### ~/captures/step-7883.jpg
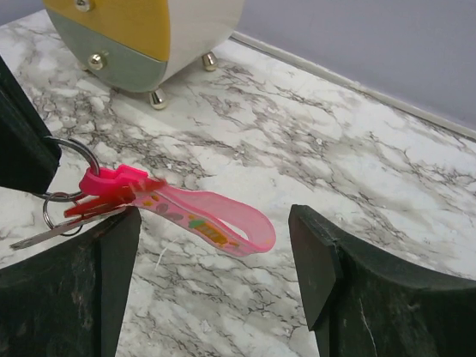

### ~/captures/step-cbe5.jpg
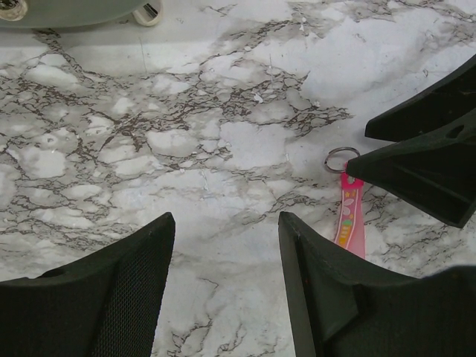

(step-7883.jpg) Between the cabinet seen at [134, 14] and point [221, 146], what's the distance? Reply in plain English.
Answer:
The direct distance between the cabinet seen at [134, 14] and point [221, 146] works out to 7.3 in.
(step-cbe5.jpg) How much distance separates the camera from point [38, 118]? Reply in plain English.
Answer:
Looking through the camera, point [38, 118] is about 8.5 in away.
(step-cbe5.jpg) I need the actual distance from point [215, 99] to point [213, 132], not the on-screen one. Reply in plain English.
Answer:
The vector from point [215, 99] to point [213, 132] has a length of 1.1 in.
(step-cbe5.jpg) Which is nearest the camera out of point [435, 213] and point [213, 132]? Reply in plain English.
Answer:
Of point [435, 213] and point [213, 132], the shallower in depth is point [435, 213].
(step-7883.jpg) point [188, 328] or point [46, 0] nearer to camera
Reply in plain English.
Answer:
From the camera's viewpoint, the closer of point [188, 328] and point [46, 0] is point [188, 328].
